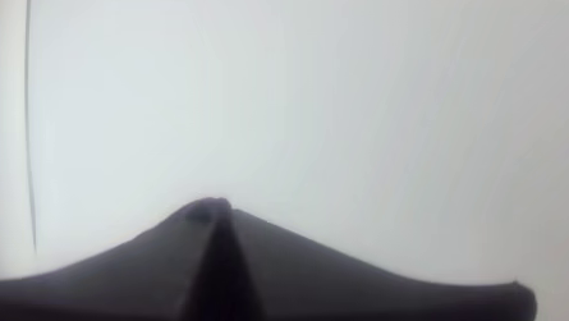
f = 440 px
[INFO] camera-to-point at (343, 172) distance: 85.7 cm
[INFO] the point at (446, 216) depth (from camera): 78.2 cm
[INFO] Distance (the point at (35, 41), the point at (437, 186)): 125.5 cm
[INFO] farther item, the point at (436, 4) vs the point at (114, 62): the point at (114, 62)
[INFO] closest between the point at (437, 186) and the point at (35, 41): the point at (437, 186)
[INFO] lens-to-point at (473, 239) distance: 76.7 cm
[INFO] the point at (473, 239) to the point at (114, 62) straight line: 95.8 cm
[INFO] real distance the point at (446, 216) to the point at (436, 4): 38.7 cm
